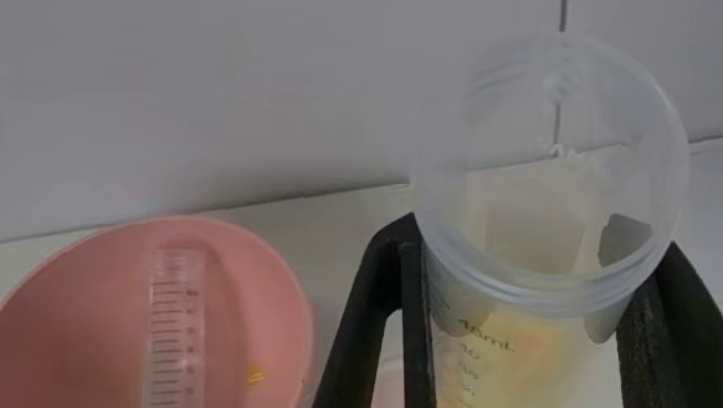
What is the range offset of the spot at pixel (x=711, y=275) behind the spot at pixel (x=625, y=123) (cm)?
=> The spot at pixel (x=711, y=275) is 30.9 centimeters farther back.
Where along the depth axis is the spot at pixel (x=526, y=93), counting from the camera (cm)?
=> I'd estimate 10.7 centimeters.
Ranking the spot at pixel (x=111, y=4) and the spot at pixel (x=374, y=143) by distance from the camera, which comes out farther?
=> The spot at pixel (x=374, y=143) is further.
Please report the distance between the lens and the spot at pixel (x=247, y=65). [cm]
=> Around 41.4 centimeters.
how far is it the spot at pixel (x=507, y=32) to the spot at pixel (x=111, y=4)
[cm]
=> I'd say 18.8 centimeters.
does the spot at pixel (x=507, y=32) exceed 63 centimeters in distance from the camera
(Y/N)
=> N
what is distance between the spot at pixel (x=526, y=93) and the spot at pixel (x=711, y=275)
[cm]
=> Straight line: 35.2 centimeters.
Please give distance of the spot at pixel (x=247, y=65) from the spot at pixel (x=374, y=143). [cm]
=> Best guess: 8.9 centimeters.
